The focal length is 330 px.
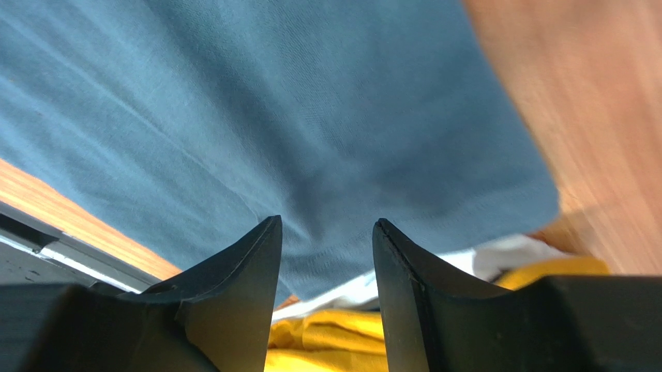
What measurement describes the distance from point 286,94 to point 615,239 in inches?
7.26

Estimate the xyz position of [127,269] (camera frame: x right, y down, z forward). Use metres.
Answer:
(-0.170, 0.072, 0.283)

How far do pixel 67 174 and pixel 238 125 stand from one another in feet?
0.387

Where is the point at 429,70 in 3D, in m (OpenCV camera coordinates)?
(0.039, -0.043, 0.124)

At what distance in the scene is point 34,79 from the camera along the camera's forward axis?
0.151 meters

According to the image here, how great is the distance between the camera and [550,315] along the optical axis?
1.37 inches

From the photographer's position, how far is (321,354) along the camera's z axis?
0.224 metres

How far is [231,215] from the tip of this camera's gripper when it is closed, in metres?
0.078

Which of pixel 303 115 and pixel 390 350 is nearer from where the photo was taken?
pixel 390 350

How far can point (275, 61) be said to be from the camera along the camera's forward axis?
0.427 feet

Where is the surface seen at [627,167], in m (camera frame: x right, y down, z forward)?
(0.129, -0.008, 0.142)

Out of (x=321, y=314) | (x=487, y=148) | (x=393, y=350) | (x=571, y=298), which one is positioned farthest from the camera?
(x=321, y=314)

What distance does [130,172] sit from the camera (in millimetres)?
187

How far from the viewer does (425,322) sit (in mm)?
67

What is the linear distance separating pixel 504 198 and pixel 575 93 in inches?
2.24

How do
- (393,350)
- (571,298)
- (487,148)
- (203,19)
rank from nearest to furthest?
(571,298) → (393,350) → (203,19) → (487,148)

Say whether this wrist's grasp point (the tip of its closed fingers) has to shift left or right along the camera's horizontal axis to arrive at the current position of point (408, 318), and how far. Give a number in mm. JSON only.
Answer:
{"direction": "right", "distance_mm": 21}

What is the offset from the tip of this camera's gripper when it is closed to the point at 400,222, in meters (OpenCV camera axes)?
(0.042, 0.004, 0.037)

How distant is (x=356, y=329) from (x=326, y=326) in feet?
0.092

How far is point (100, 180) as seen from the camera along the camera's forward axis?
19.3 cm

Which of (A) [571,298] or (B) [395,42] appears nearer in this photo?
(A) [571,298]

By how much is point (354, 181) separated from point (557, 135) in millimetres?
90

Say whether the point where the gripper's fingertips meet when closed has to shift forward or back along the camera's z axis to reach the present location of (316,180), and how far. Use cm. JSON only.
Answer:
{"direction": "forward", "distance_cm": 2.3}

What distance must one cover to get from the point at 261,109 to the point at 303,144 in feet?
0.083

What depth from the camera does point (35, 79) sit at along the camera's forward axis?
15.1 centimetres

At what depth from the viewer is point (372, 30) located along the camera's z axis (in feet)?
0.385

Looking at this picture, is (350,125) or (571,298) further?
(350,125)
